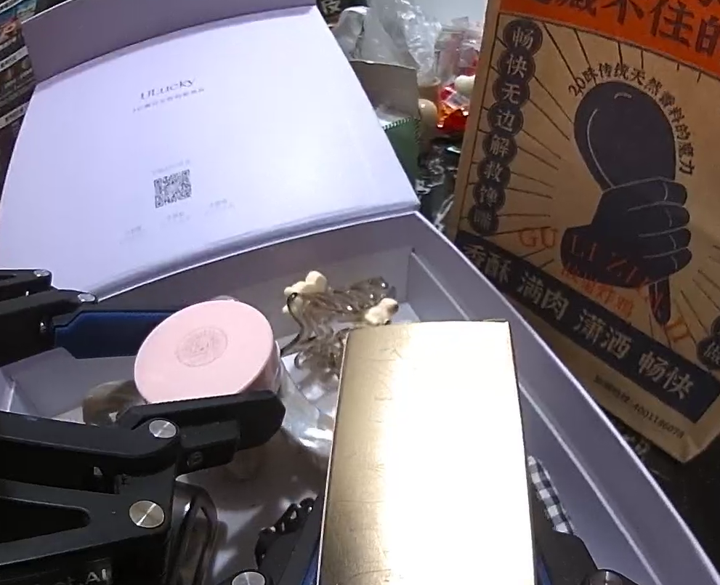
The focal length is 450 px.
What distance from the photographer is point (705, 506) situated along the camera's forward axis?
0.445ft

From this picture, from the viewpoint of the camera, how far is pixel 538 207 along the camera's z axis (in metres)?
0.171

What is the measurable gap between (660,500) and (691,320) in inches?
2.94

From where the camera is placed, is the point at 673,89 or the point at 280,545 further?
the point at 673,89

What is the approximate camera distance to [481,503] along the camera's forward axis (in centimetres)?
8.1

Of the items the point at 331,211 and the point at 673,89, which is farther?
the point at 331,211

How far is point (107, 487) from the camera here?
3.20 inches

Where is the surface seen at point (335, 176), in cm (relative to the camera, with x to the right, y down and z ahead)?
(-1.3, -5.7, 21.2)

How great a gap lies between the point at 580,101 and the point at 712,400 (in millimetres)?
128

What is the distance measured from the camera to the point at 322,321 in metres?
0.186

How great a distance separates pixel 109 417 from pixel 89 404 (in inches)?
0.51

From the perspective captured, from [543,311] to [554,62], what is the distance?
0.108m

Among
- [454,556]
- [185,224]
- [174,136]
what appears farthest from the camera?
[174,136]

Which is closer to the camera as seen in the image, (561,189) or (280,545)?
(280,545)

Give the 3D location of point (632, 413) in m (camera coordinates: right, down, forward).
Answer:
(0.120, 0.050, 0.165)

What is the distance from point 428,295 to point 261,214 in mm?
86

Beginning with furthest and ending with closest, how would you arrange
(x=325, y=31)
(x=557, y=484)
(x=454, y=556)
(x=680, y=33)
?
(x=325, y=31) → (x=557, y=484) → (x=680, y=33) → (x=454, y=556)

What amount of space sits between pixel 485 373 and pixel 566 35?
0.125 metres

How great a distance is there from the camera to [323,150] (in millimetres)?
220

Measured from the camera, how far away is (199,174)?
0.207m

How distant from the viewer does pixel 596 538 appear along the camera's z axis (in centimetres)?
11.6

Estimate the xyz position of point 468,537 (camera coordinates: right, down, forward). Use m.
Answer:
(0.021, 0.048, 0.076)

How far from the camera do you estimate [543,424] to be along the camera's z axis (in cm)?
14.0
